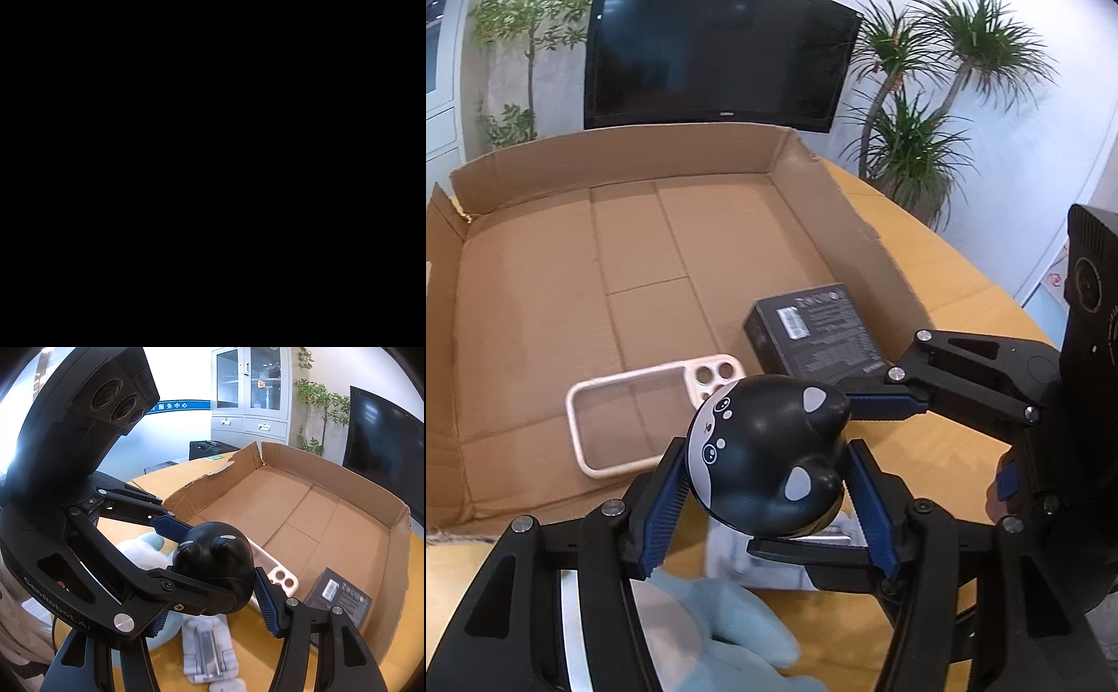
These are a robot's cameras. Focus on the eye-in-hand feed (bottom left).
Which is farther from the spot the photo was taken from, the grey folding stand at pixel column 207, row 647 or the surface at column 267, row 546?

the surface at column 267, row 546

Tell me how far into the scene the surface at column 188, row 449 sits, measured from the camera.

roughly 149.3cm

For this image, determine the depth of the box at pixel column 342, row 596.

roughly 15.3cm

distance from camera to the surface at column 149, row 452?

roughly 128.8cm

